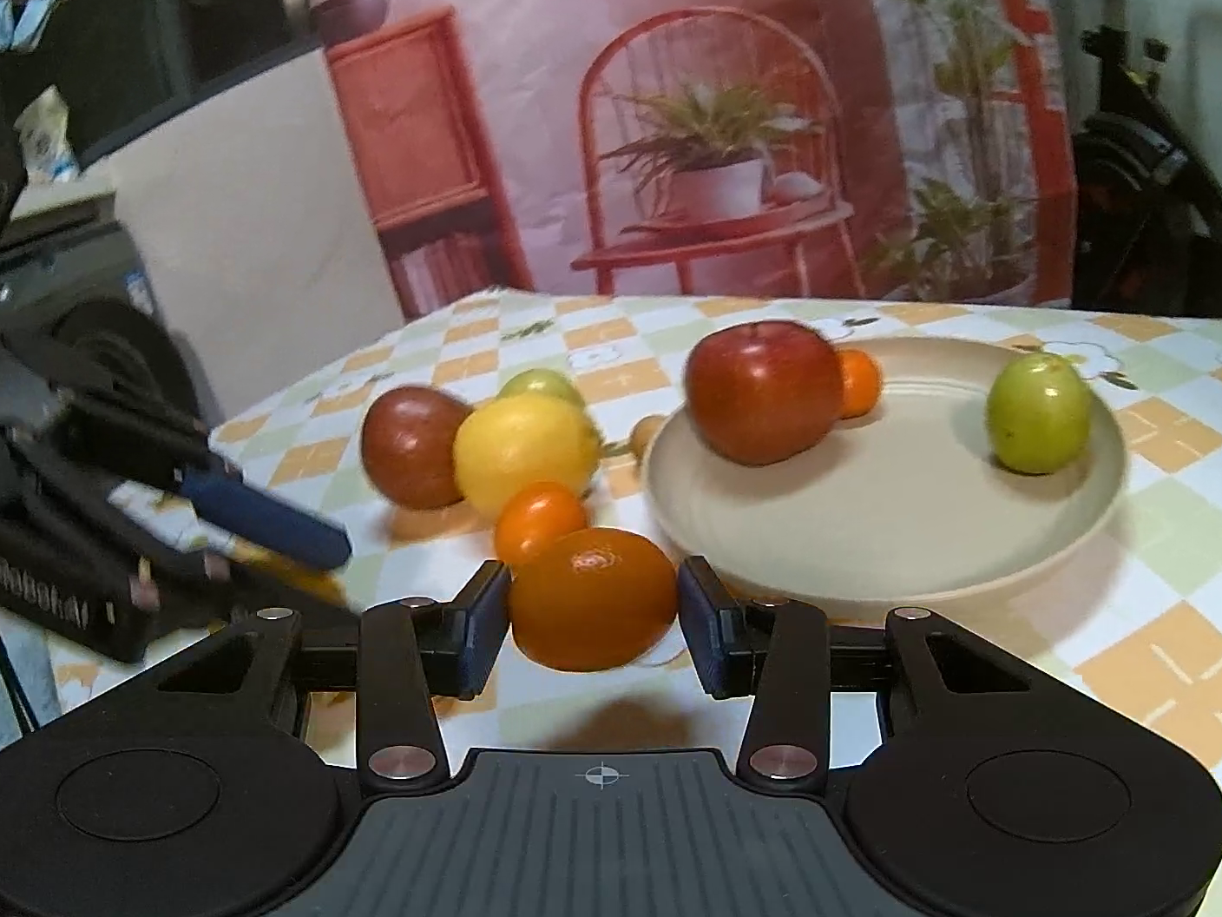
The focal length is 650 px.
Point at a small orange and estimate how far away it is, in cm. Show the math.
Location: (544, 512)
Endpoints: (494, 545), (574, 494)
Apparent size = √((574 − 494)² + (545 − 494)²) = 95 px
True size ≈ 3.7 cm
Depth = focal length × true size / apparent size = 650 × 3.7 / 95 = 25.3 cm
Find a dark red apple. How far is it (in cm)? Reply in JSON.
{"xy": [761, 383], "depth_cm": 24.9}
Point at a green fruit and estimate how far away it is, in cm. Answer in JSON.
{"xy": [1041, 399], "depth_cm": 19.8}
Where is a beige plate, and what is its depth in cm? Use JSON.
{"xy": [901, 509], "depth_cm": 22.7}
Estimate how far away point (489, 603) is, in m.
0.120
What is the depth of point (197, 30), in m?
1.120
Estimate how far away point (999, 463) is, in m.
0.230
